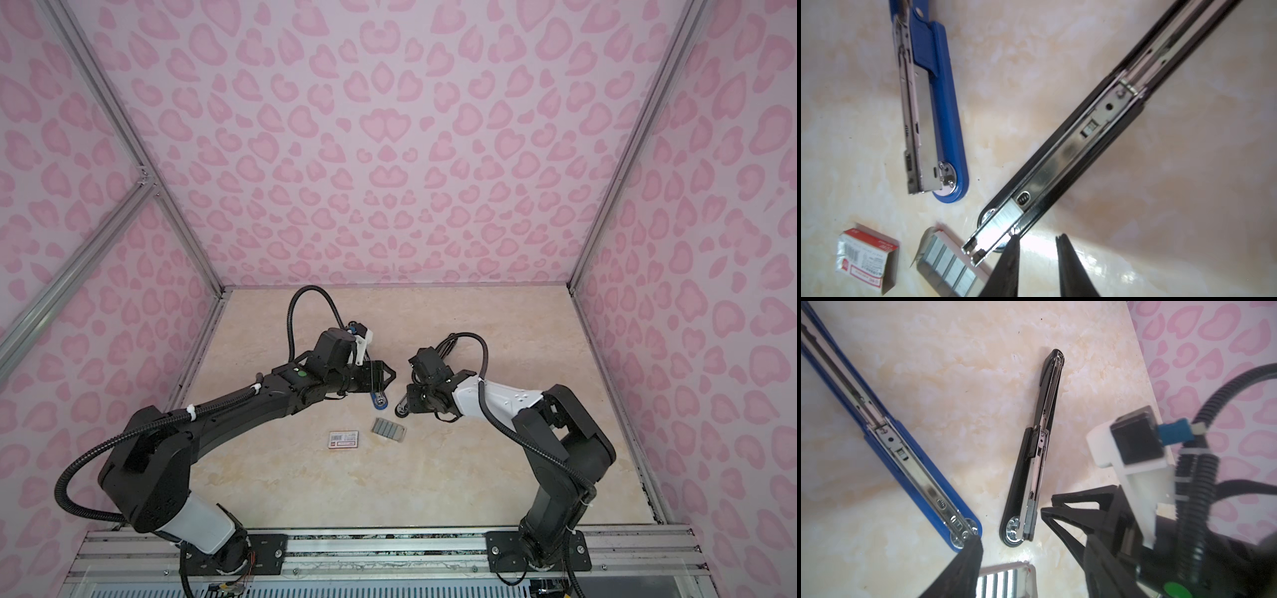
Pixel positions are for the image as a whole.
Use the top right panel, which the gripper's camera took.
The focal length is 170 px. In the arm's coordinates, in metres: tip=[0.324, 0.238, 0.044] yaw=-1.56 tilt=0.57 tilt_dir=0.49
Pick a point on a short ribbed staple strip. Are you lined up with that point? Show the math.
Short ribbed staple strip: at (1007, 215)
Spot straight below the gripper: (1049, 220)
Gap right in the image ~ -0.019 m
Gap up in the image ~ 0.012 m
Image right, in the arm's axes = (cos(yaw), sin(yaw)) = (cos(-1.56), sin(-1.56)) = (0.011, -1.000)
Image up, in the arm's axes = (-sin(yaw), cos(yaw)) = (1.000, 0.011)
Move = gap right * image right + gap up * image up = -0.019 * (0.011, -1.000) + 0.012 * (1.000, 0.011) = (0.012, 0.019) m
New position = tip + move = (0.324, 0.238) + (0.012, 0.019) = (0.336, 0.257) m
Length of the move = sqrt(0.012**2 + 0.019**2) = 0.022 m
Lined up (within 0.02 m)? 0.022 >= 0.02, so no
